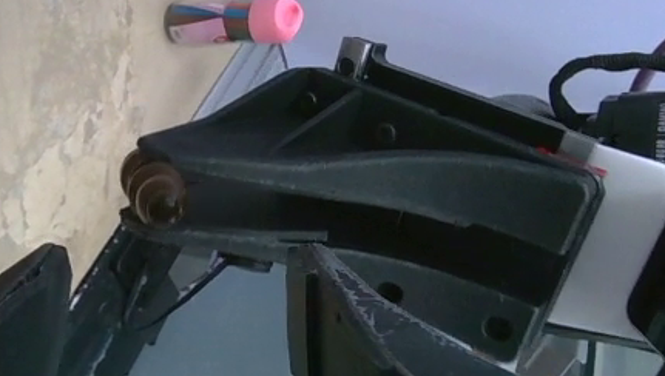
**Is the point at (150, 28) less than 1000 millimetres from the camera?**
yep

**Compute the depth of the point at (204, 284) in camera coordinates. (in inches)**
around 27.9 inches

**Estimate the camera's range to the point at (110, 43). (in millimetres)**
around 549 millimetres

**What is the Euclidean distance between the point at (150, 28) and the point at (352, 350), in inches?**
around 22.3 inches

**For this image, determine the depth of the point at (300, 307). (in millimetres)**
around 135 millimetres

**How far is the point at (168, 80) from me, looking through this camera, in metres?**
around 0.641 metres

